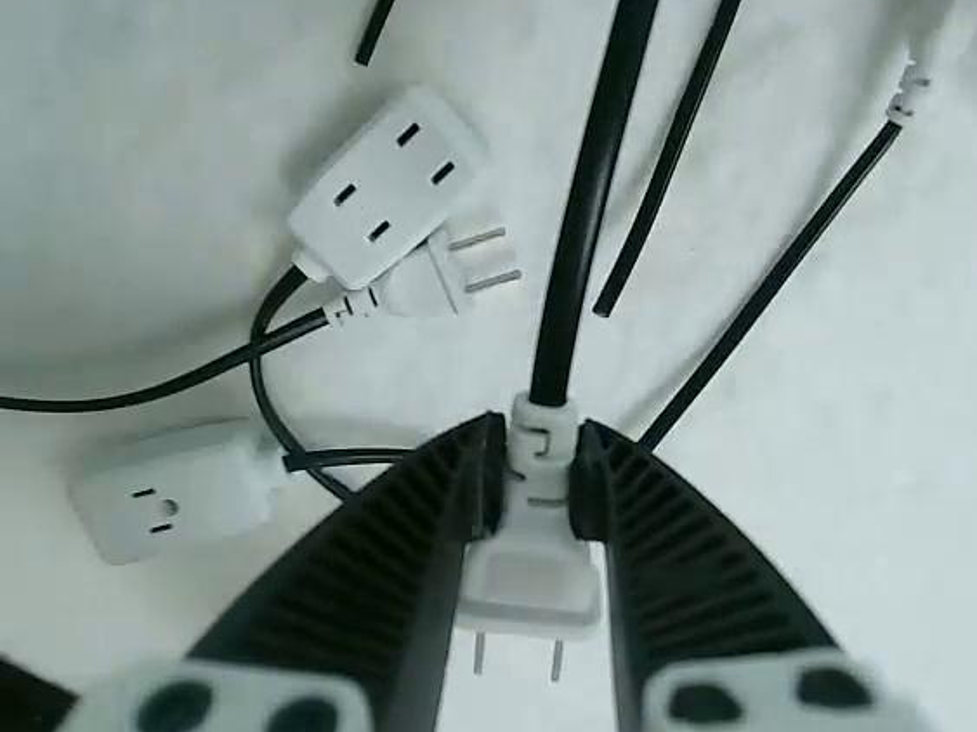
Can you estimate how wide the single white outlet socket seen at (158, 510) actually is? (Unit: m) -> Roughly 0.034 m.
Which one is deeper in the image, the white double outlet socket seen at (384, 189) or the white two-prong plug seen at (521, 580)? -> The white double outlet socket.
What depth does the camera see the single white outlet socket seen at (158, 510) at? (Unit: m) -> Roughly 0.215 m.
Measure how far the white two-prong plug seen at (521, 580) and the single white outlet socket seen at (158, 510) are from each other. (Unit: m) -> Roughly 0.135 m.
